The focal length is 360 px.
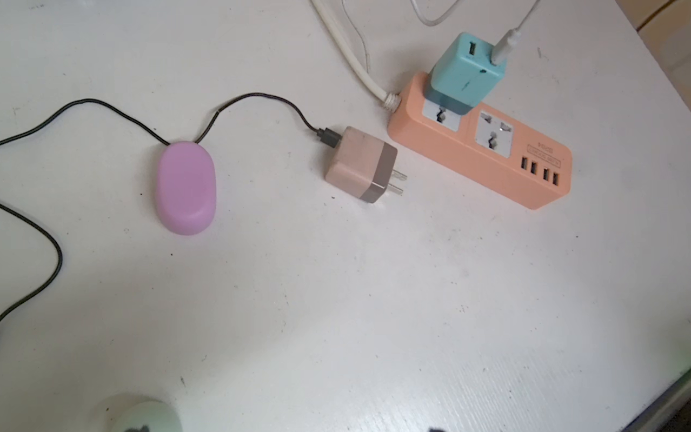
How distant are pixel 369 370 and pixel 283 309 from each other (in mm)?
74

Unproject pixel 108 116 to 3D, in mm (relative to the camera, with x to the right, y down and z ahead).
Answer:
(-175, -69, 246)

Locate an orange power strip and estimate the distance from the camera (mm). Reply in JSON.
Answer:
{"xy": [493, 161], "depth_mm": 325}

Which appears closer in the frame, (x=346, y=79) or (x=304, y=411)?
(x=304, y=411)

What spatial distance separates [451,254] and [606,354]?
0.514 ft

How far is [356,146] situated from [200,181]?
0.394 feet

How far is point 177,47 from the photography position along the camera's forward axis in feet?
0.94

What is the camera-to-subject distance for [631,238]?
0.40m

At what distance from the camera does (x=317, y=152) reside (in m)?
0.30

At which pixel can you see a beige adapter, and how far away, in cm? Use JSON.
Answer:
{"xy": [361, 164], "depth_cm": 28.3}

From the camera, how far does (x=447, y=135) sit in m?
0.31

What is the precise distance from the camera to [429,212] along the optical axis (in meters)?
0.32

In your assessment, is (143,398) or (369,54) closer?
(143,398)

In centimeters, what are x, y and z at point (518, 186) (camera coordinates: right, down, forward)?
(14.3, -2.1, 34.1)

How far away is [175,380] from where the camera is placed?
0.682 feet

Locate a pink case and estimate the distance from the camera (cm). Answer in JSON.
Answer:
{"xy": [185, 193], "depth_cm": 22.3}

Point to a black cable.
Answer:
[16, 212]

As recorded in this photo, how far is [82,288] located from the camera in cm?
20.4

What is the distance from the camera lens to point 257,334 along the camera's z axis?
0.775ft

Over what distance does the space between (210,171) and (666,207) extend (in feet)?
1.50

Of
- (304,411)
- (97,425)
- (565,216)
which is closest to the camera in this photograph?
(97,425)
